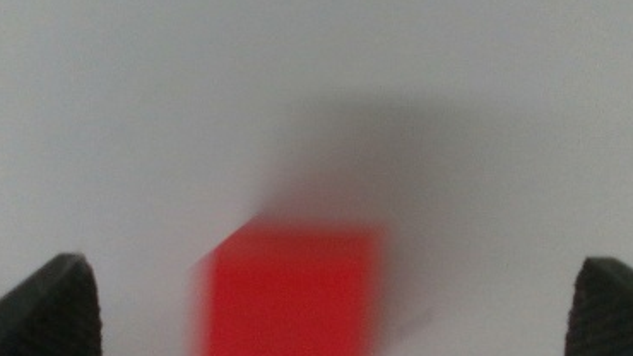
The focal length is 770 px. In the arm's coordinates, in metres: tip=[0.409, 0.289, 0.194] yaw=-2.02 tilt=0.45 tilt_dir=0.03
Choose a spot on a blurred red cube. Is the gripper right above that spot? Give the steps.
Blurred red cube: at (291, 296)
Where the gripper would land: (410, 212)
Offset right in the picture ≈ -0.034 m
Offset up in the picture ≈ -0.024 m
Picture right, in the arm's axes = (cos(yaw), sin(yaw)) = (cos(-2.02), sin(-2.02)) = (-0.434, -0.901)
Picture up, in the arm's axes = (-sin(yaw), cos(yaw)) = (0.901, -0.434)
Move = offset right * picture right + offset up * picture up = -0.034 * (-0.434, -0.901) + (-0.024) * (0.901, -0.434) = (-0.007, 0.041) m
New position = tip + move = (0.409, 0.289) + (-0.007, 0.041) = (0.402, 0.330) m
Length of the move = sqrt((-0.007)^2 + 0.041^2) = 0.042 m
Lined up (within 0.02 m)? 0.042 >= 0.02, so no
